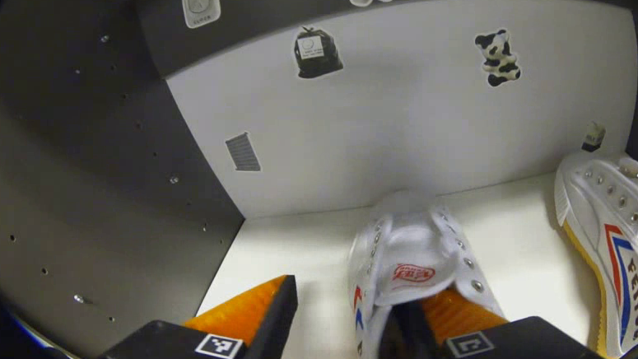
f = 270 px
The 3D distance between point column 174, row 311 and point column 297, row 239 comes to 152 mm.
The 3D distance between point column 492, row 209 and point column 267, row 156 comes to 222 mm.
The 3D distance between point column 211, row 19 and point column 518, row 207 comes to 332 mm.
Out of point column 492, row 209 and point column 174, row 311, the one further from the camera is point column 492, row 209.
